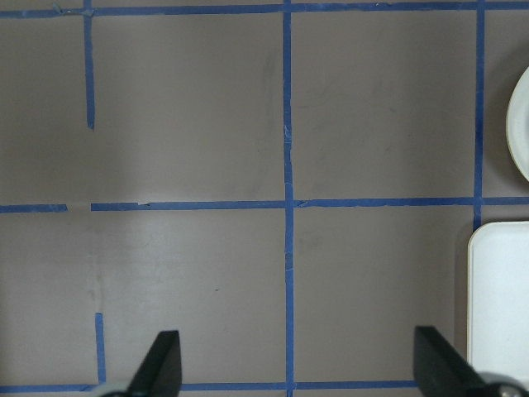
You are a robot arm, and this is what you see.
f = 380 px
How far to the left or right of where the gripper is pointing is the white tray at x=499, y=305? A rough figure will do. Answer in a sentence.
Answer: The left/right displacement of the white tray at x=499, y=305 relative to the tool tip is 285 mm right.
Forward gap along the gripper's pointing direction between gripper tips and the white tray at x=499, y=305? A rough figure will do. Answer in a sentence.
Answer: Depth-wise, along the approach, the white tray at x=499, y=305 lies in front of the fingers by 319 mm.
